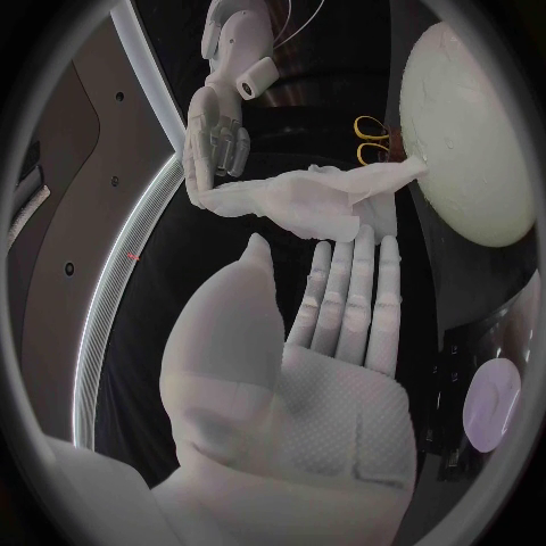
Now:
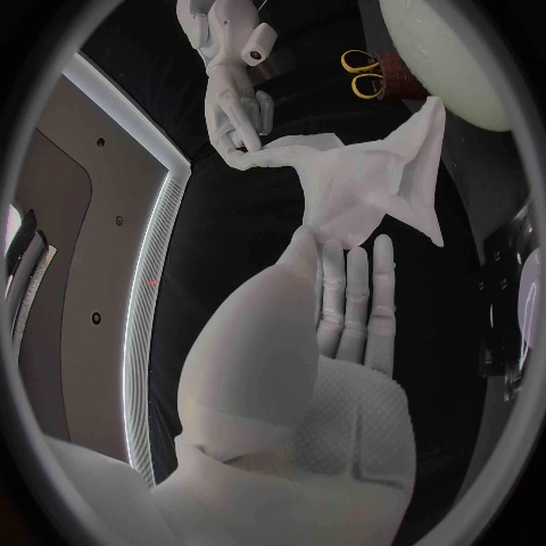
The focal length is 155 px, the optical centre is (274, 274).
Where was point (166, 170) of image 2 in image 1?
[173, 151]
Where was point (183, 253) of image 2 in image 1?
[168, 239]
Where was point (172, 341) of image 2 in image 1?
[137, 321]
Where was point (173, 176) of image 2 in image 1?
[178, 160]
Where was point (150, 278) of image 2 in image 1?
[130, 250]
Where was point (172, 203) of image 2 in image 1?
[170, 185]
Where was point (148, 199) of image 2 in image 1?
[148, 172]
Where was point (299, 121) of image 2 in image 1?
[307, 156]
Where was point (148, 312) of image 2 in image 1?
[120, 282]
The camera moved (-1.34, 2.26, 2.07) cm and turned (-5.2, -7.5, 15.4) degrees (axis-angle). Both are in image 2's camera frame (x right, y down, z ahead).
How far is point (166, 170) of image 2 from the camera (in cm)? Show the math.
In image 1: (173, 151)
Lens distortion: too large to triangulate
Estimated depth ≈ 104.7 cm
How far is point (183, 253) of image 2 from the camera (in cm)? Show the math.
In image 1: (168, 239)
Lens distortion: too large to triangulate
Estimated depth ≈ 96.3 cm
